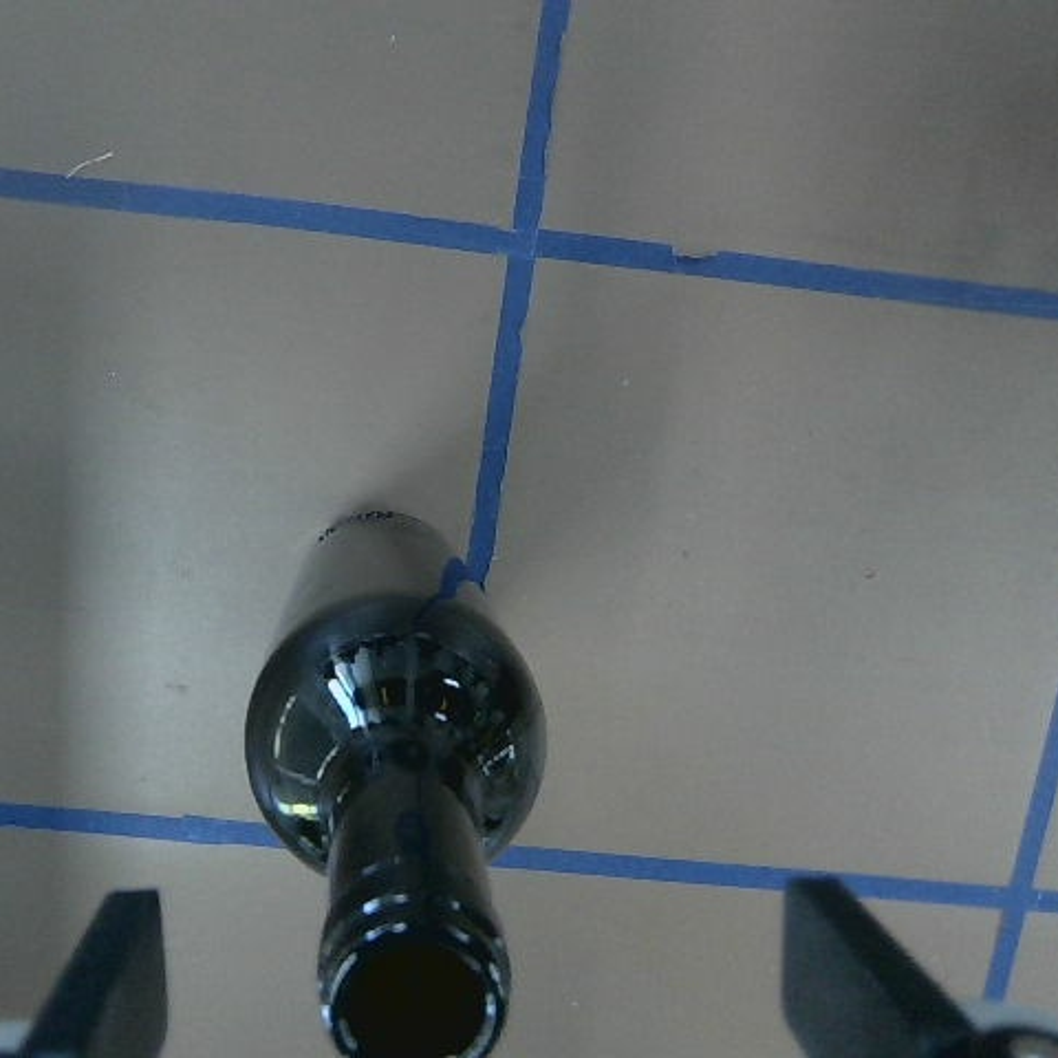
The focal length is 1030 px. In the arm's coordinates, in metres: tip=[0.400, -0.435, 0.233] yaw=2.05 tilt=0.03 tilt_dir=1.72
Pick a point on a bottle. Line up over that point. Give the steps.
Bottle: pixel (393, 732)
Going straight down, the gripper lands at: (465, 898)
Gap right in the image ≈ -0.009 m
Gap up in the image ≈ 0.008 m
Image right, in the arm's axes = (cos(yaw), sin(yaw)) = (cos(2.05), sin(2.05)) = (-0.461, 0.887)
Image up, in the arm's axes = (-sin(yaw), cos(yaw)) = (-0.887, -0.461)
Move = gap right × image right + gap up × image up = -0.009 × (-0.461, 0.887) + 0.008 × (-0.887, -0.461) = (-0.003, -0.012) m
New position = tip + move = (0.400, -0.435) + (-0.003, -0.012) = (0.397, -0.447) m
Distance to move = √((-0.003)² + (-0.012)²) = 0.012 m
Lined up before moving (within 0.02 m)? 0.012 < 0.02, so yes
